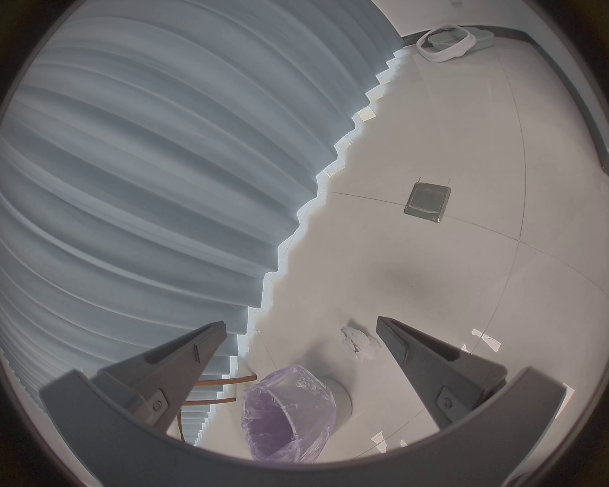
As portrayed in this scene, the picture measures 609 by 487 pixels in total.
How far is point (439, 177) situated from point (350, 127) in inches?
21.64

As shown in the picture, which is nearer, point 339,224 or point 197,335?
point 197,335

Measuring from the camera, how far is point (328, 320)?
0.52 m

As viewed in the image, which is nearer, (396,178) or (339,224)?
(396,178)

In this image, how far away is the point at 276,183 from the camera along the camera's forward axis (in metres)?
0.67

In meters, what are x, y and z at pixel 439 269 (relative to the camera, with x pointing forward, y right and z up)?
(0.333, 0.339, -0.064)

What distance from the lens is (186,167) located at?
44.4cm

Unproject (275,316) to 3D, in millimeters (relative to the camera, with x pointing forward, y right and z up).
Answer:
(731, -132, -344)

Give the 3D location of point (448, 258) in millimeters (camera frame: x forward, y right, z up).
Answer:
(324, 360, -39)

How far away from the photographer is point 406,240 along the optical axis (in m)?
0.42

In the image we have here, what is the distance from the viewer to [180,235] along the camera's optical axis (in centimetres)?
50.0

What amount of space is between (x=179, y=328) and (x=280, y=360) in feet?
1.78

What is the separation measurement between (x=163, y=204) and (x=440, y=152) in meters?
0.98

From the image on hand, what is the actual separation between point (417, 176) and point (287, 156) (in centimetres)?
50.8

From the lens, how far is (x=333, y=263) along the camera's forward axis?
59.5cm

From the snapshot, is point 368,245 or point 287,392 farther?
point 368,245

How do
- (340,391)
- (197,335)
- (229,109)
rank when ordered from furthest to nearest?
(229,109)
(340,391)
(197,335)

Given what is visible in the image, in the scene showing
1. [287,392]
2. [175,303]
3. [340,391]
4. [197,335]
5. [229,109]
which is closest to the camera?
[197,335]

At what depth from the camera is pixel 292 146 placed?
2.140 feet

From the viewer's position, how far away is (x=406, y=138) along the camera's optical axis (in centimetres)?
50.4

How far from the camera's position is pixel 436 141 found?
1.337ft

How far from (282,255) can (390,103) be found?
97.1 cm

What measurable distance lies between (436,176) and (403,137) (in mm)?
247
